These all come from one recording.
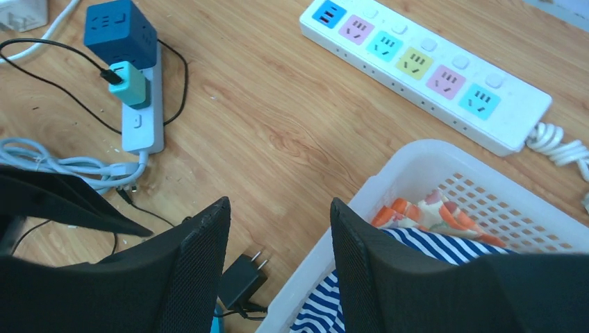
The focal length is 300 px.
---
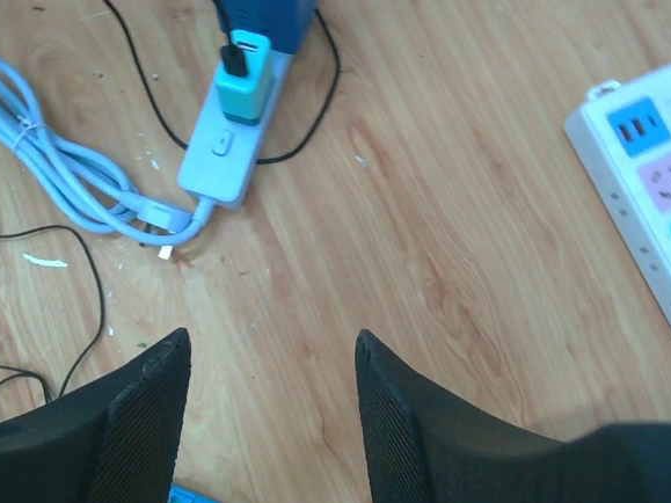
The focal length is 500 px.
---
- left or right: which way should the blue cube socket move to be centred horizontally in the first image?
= right
